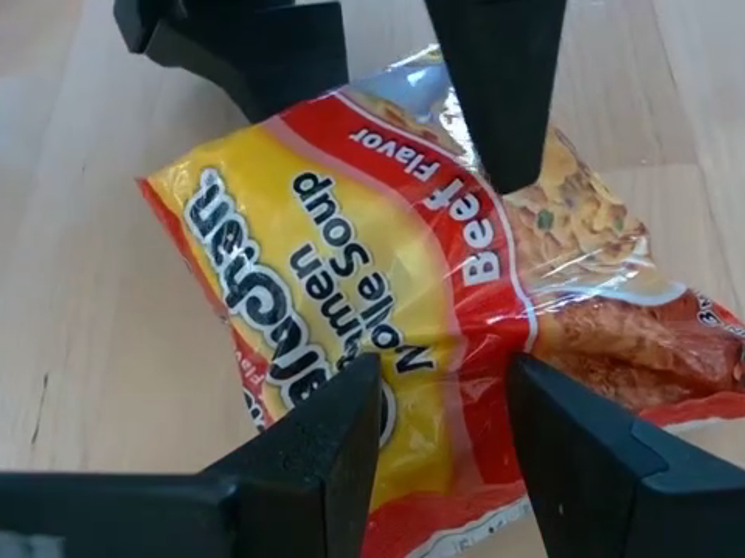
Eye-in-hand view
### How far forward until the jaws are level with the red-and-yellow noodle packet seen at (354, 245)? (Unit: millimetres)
10 millimetres

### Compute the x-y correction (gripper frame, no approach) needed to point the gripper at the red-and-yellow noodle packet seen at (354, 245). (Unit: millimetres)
Left: 19 millimetres and up: 25 millimetres

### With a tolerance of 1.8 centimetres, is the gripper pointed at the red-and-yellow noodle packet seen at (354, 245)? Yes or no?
No

